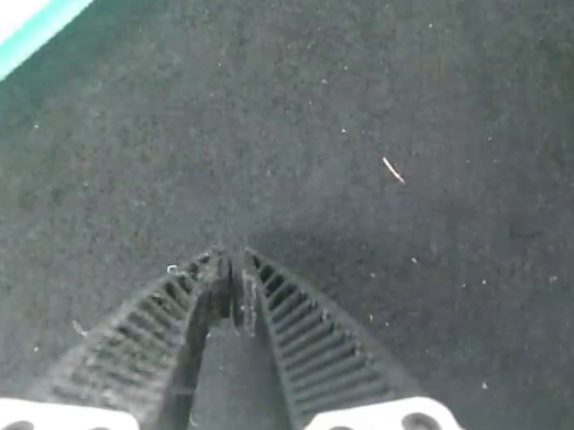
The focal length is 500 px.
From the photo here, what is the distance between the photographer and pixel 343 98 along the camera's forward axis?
143 mm

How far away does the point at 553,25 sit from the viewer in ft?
0.483

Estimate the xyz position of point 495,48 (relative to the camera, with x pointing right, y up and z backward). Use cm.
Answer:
(6.0, 4.8, -14.6)

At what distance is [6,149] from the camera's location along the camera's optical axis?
13.7 centimetres

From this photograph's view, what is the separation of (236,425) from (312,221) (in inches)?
2.30

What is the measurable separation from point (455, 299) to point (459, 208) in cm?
2.5

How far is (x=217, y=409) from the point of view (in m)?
0.137

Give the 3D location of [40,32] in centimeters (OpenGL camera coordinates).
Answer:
(-7.1, 5.3, -14.0)

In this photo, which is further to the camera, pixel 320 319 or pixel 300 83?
pixel 300 83

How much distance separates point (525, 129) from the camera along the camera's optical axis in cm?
14.5

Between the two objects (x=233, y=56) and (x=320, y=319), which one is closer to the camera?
(x=320, y=319)

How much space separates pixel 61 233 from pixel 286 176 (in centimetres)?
6.5

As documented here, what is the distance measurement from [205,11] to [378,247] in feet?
0.278

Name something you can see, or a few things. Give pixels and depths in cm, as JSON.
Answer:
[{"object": "black table", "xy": [414, 97], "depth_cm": 14.4}]

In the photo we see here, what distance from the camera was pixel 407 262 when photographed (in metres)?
0.142

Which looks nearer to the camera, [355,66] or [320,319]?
[320,319]

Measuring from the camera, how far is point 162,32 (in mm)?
141

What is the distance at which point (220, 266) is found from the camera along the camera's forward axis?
0.122 metres
